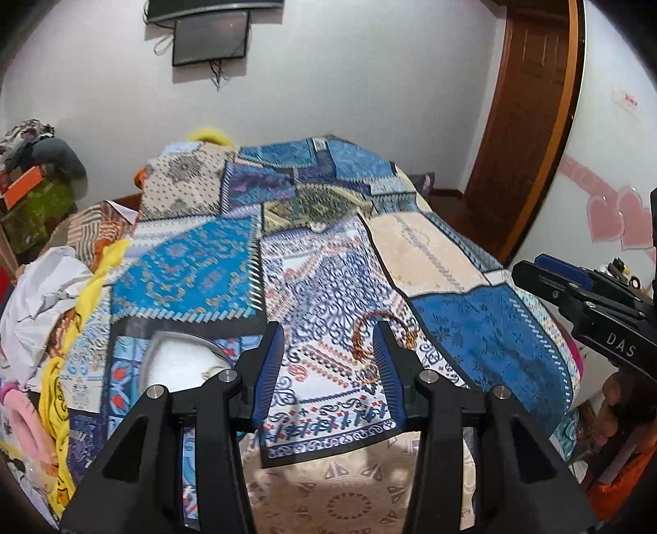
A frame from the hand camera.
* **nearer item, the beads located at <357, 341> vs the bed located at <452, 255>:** beads
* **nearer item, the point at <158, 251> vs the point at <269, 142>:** point at <158, 251>
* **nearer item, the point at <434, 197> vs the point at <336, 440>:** point at <336, 440>
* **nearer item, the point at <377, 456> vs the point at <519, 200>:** point at <377, 456>
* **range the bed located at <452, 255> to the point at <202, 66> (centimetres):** 144
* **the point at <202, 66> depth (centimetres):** 89
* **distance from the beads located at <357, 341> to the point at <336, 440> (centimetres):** 10
